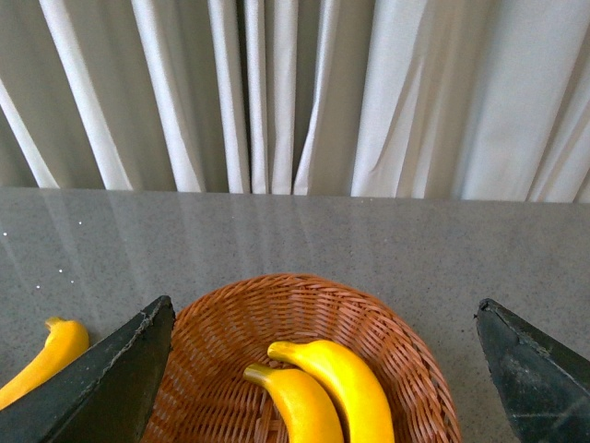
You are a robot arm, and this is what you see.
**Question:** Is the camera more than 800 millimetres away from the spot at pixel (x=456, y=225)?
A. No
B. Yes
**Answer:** A.

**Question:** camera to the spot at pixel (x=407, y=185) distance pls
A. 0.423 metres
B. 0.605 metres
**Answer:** B.

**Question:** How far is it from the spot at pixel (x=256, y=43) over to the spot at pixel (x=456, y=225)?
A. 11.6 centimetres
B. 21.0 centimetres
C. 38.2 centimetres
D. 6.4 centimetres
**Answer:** C.

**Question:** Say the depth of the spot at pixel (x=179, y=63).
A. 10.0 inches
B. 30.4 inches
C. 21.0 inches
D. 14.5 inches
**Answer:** C.

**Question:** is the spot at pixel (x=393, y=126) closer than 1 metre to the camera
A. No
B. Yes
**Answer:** B.

